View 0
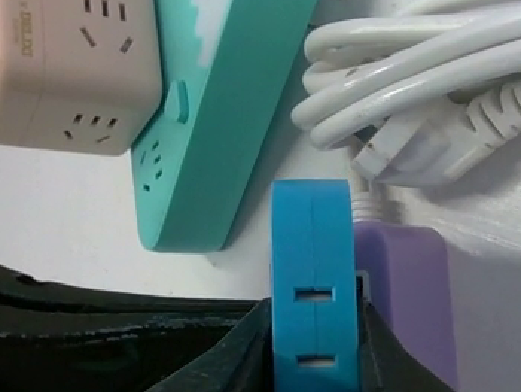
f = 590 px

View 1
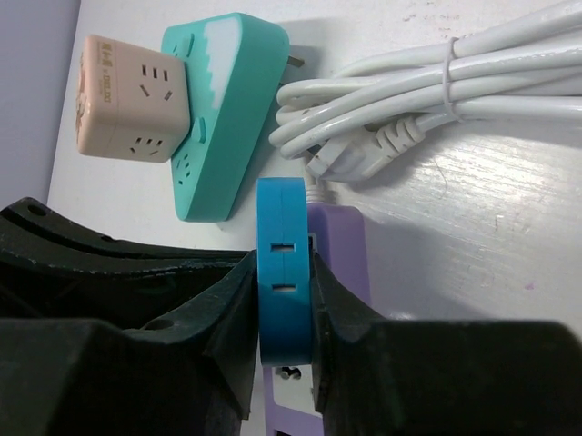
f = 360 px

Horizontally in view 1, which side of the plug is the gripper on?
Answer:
right
